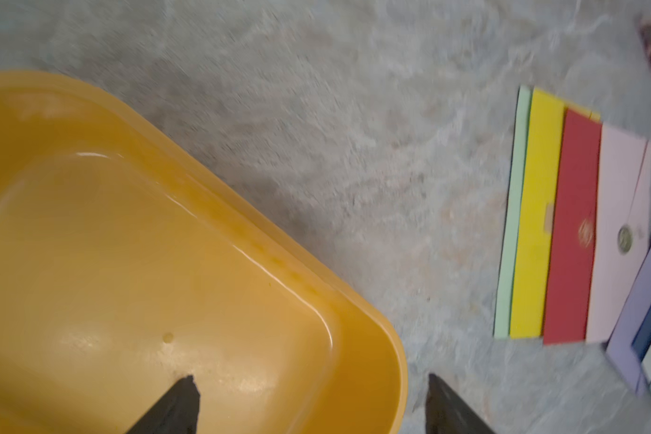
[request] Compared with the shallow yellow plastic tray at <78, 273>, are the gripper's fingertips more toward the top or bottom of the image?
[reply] bottom
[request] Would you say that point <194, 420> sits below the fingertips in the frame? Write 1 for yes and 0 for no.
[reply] 1
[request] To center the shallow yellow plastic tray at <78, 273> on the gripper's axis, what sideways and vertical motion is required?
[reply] left by 5.1 in, then down by 0.8 in
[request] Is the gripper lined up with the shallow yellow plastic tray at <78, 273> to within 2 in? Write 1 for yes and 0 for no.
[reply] 0
